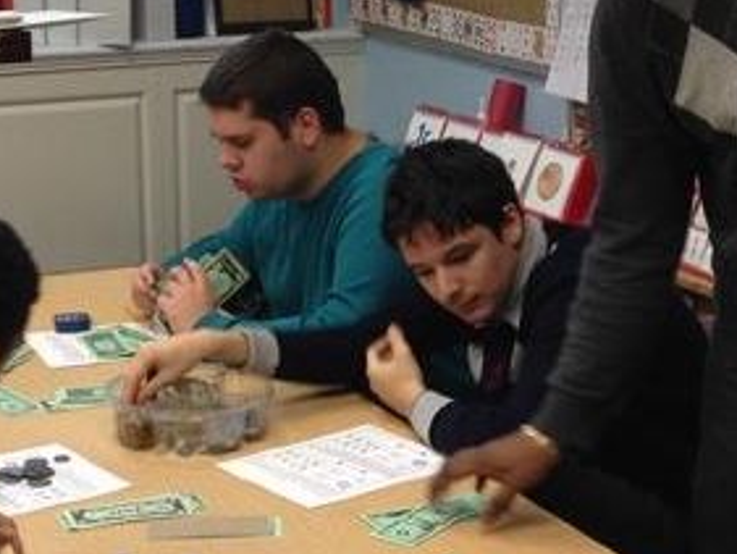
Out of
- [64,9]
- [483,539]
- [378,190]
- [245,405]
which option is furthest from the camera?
[64,9]

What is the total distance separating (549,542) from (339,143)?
114 centimetres

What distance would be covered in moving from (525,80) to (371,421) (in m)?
2.10

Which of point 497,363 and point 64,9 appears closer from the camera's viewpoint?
point 497,363

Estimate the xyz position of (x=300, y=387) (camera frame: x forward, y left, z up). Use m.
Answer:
(2.65, 0.11, -0.17)

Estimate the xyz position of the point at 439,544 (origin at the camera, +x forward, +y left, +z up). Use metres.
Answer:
(1.99, -0.08, -0.31)

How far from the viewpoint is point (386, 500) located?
2147 mm

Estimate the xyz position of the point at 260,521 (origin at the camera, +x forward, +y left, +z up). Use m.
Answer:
(2.06, 0.13, -0.29)

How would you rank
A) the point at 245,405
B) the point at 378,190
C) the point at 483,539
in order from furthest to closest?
1. the point at 378,190
2. the point at 245,405
3. the point at 483,539

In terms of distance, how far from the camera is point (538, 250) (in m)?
2.53

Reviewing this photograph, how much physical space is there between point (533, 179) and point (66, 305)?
57.8 inches

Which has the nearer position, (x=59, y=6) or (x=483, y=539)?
(x=483, y=539)

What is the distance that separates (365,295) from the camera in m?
2.74

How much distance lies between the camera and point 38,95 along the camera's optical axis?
4.94 metres

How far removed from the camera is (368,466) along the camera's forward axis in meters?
2.28

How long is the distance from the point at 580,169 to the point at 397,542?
86.8 inches

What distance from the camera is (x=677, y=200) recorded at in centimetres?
214

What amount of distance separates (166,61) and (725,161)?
325cm

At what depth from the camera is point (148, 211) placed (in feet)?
17.1

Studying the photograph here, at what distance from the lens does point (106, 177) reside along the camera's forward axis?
510 cm

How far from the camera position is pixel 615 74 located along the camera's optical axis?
2092mm

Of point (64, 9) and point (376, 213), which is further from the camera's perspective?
point (64, 9)

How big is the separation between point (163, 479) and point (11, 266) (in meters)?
0.72
